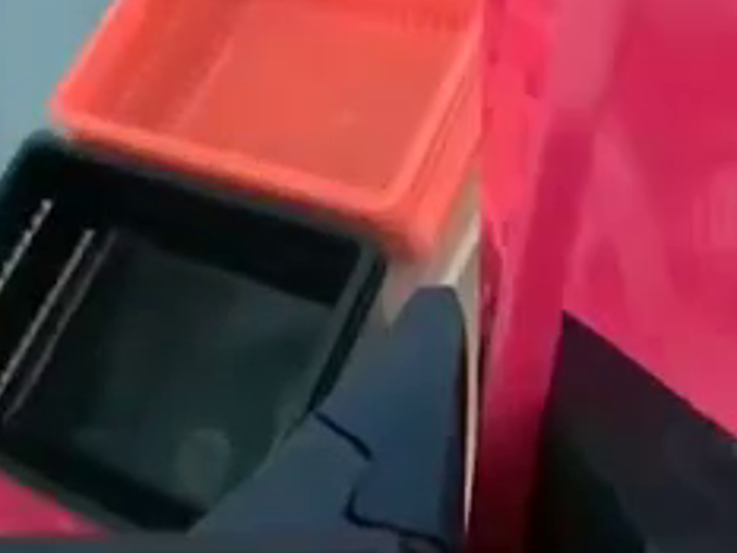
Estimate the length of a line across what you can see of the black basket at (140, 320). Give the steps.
Real span ≈ 12.0 cm
Edge pixels: (48, 484), (205, 192)
Span in the image = √((205 − 48)² + (484 − 192)²) = 332 px
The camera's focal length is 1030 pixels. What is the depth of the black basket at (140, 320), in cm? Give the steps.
Depth = focal length × real span ÷ span in the image = 1030 × 12.0 ÷ 332 = 37.2 cm
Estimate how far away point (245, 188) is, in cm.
37.2
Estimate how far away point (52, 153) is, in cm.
38.4
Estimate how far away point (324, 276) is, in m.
0.377
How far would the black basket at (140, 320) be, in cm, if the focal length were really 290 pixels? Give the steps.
Depth = focal length × real span ÷ span in the image = 290 × 12.0 ÷ 332 = 10.5 cm
